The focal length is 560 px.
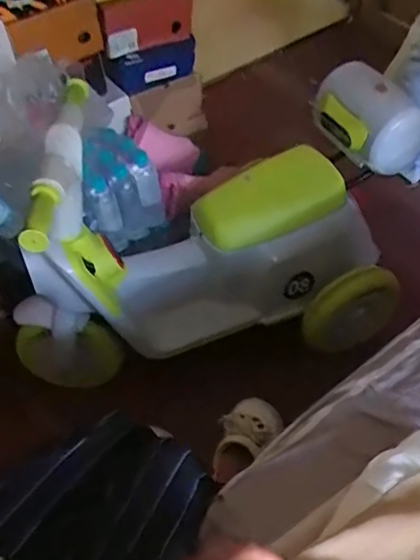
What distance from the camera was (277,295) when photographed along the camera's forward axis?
42.66 inches

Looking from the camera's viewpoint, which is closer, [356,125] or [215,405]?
[356,125]

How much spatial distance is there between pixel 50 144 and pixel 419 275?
1.239 metres

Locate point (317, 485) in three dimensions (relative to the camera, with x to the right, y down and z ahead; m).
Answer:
(0.106, 0.203, 0.548)

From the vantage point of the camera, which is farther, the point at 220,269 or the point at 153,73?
the point at 153,73

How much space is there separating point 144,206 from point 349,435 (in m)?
0.746

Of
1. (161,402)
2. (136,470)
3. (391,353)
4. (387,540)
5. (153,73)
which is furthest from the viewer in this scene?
(153,73)

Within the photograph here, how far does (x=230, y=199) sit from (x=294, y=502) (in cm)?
65.5

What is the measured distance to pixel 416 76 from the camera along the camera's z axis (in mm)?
1386

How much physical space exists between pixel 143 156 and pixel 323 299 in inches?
18.39

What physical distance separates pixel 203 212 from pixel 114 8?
47.2 centimetres

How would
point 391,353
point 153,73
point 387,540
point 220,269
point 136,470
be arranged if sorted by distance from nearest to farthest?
point 387,540
point 136,470
point 391,353
point 220,269
point 153,73

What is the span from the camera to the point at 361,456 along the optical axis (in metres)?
0.547

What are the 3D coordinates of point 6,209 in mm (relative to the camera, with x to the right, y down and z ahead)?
(-340, -118, 948)

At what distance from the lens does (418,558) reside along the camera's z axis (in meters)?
0.457

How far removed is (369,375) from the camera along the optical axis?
630 mm

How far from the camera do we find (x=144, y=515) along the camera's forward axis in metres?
0.503

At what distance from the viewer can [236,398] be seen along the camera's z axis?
46.20 inches

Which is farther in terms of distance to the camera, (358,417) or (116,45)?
(116,45)

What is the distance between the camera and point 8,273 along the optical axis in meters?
1.317

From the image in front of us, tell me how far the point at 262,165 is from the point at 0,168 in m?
0.485

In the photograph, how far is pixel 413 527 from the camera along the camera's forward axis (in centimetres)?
46.6

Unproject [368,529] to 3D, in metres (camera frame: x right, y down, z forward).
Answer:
(0.134, 0.211, 0.469)
